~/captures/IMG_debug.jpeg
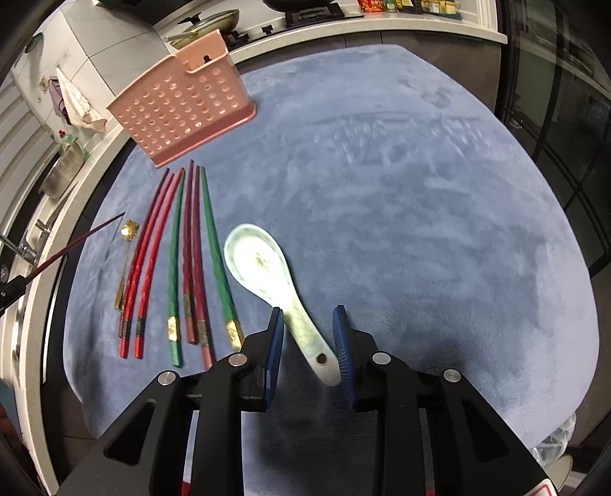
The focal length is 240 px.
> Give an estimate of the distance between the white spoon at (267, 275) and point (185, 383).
95 millimetres
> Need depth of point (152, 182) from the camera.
296 millimetres
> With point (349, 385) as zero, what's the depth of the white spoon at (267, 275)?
83 millimetres
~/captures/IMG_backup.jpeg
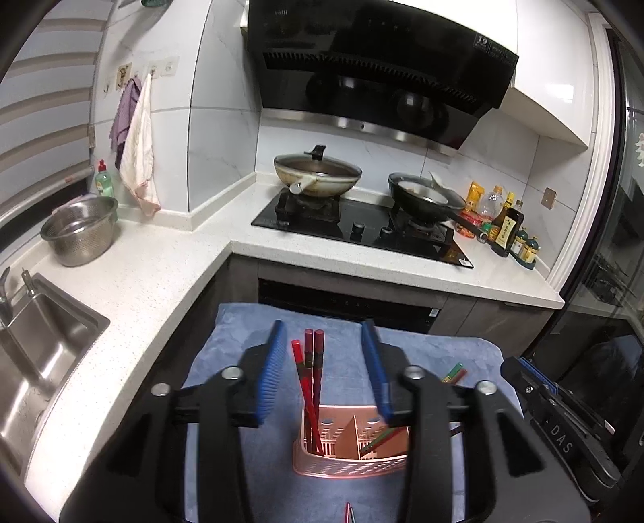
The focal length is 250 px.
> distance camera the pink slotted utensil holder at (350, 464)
195 millimetres
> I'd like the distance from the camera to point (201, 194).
690 millimetres
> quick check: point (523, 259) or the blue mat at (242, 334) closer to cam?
The blue mat at (242, 334)
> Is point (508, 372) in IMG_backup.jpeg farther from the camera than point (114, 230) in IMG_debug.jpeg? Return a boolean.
False
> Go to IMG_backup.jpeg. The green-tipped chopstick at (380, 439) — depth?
250 millimetres
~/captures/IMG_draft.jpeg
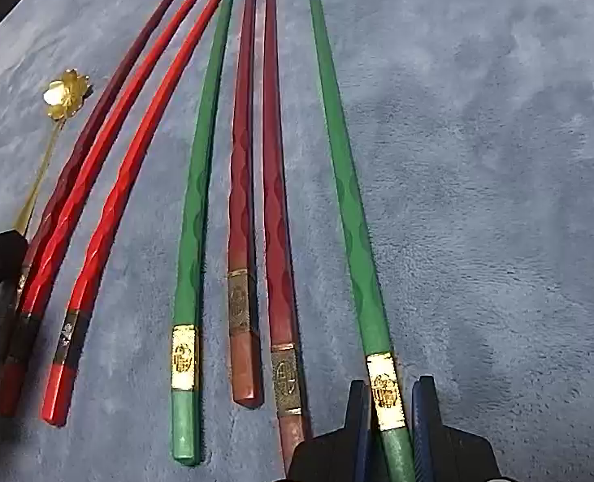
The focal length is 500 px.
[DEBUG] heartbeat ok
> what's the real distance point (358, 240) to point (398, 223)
13 millimetres
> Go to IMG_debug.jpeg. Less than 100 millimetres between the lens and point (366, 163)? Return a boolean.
False
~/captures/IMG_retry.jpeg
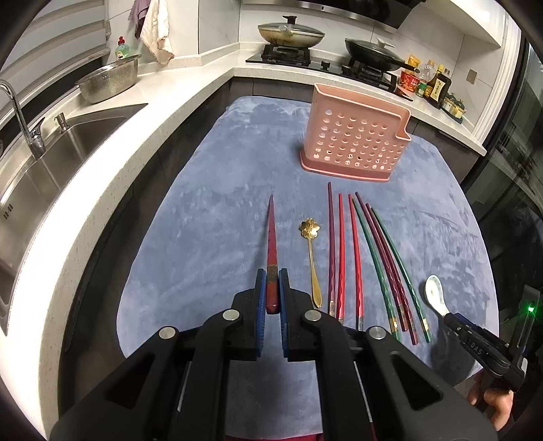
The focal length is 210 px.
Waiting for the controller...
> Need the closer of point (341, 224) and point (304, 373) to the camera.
Point (304, 373)
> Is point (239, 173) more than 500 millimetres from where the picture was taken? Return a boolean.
False
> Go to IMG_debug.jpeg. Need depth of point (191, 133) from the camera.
277 millimetres
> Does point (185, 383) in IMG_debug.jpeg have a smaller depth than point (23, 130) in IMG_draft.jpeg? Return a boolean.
True
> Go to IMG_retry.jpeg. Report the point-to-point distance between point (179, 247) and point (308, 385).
237 millimetres
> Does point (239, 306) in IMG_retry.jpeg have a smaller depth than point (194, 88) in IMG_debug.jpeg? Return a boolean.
True
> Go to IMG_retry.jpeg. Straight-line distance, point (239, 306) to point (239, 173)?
294 millimetres
